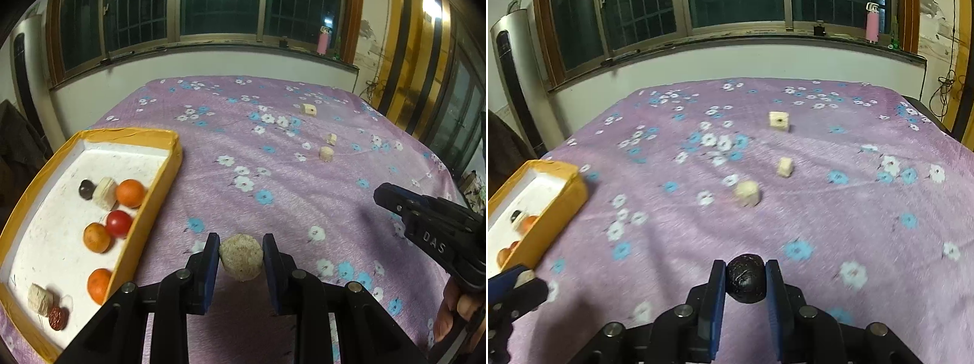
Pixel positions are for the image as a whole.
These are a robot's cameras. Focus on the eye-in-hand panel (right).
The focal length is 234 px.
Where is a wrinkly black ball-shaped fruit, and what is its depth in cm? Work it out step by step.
Position in the image: (746, 279)
Edges: (746, 253), (746, 304)
Span in pixels = 304 - 253 = 51 px
Physical span ≈ 2.5 cm
Distance = focal length * physical span / span in pixels = 234 * 2.5 / 51 = 11.5 cm
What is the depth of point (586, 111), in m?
1.386
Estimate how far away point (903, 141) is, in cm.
28.1
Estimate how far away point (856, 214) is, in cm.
20.4
